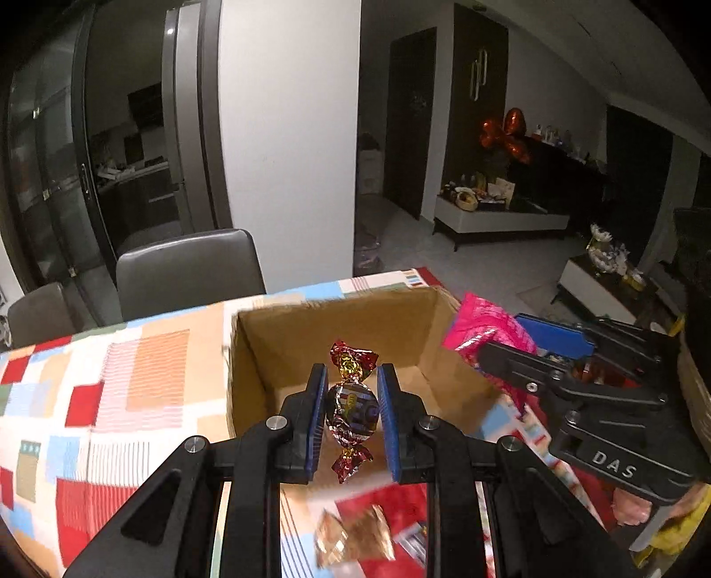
1. Please tell me the depth of the open cardboard box seen at [283, 338] as seen from the camera. In m, please. No need to be exact.
It's about 0.30 metres away.
2. Guess how far the surface at [525, 284] is from the lens. In m, please. No need to be exact.
Roughly 1.91 metres.
3. Is the surface at [208, 408] less than 0.78 metres out from the lens?
yes
4. Please tell me whether the surface at [573, 236] or the surface at [201, 432] is farther from the camera.
The surface at [573, 236] is further away.
